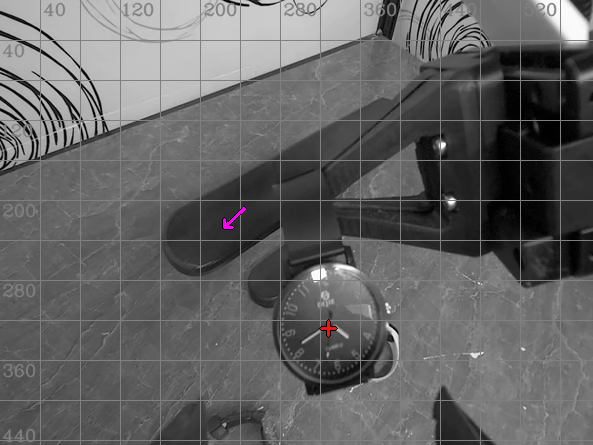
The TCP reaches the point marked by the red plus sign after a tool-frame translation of 0.3 cm to the right, 0.9 cm up and 2.3 cm forward.
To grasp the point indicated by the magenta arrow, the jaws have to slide left.
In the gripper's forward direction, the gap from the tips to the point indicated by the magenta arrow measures 14.8 cm.
